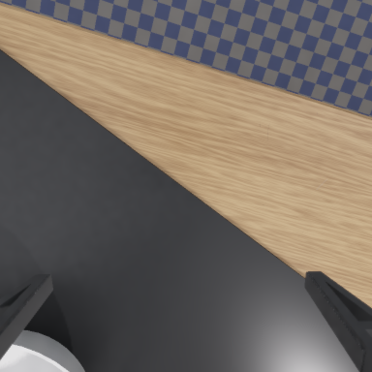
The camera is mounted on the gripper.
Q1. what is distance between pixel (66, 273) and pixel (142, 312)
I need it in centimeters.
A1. about 7.1 cm

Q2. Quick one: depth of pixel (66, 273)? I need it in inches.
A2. about 9.3 in

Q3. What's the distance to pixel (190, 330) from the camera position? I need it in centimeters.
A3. about 25.2 cm

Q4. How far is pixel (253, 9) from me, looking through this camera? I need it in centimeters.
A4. about 72.6 cm

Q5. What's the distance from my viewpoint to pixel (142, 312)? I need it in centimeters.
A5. about 24.7 cm

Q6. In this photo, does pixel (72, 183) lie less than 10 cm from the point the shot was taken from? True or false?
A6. false

